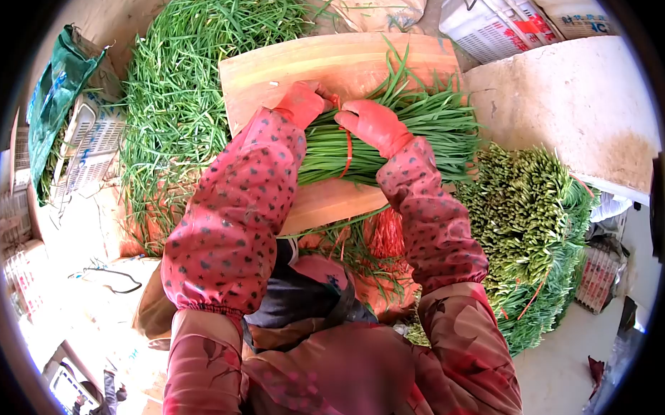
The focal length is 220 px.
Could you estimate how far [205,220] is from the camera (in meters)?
0.193

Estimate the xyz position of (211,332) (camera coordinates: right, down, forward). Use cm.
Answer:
(-10.9, 11.3, 15.2)

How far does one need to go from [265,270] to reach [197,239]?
8.2 centimetres

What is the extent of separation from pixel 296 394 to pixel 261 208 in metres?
0.219

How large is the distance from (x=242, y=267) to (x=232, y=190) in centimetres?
8.4

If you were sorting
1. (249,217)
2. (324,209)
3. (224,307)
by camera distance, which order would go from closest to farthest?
1. (224,307)
2. (249,217)
3. (324,209)

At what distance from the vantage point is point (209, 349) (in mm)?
139

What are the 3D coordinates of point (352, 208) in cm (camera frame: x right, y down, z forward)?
(4.0, 0.2, 45.3)

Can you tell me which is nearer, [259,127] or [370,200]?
[259,127]

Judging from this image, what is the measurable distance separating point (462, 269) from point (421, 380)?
15.4cm

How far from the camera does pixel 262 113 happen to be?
234 mm

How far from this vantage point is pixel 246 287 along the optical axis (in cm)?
19.1

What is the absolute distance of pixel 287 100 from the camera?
11.17 inches

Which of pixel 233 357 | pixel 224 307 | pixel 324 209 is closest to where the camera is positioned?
pixel 233 357

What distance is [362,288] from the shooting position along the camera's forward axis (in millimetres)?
825

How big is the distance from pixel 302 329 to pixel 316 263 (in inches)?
14.95

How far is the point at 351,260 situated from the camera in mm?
771

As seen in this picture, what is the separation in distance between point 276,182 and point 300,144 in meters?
0.068

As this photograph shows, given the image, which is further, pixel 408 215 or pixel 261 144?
pixel 408 215

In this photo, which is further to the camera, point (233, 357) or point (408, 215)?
point (408, 215)

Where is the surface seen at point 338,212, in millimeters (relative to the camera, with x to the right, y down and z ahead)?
(12, 10, 445)

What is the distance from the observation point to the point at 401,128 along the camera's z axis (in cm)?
28.9

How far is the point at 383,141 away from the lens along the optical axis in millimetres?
289
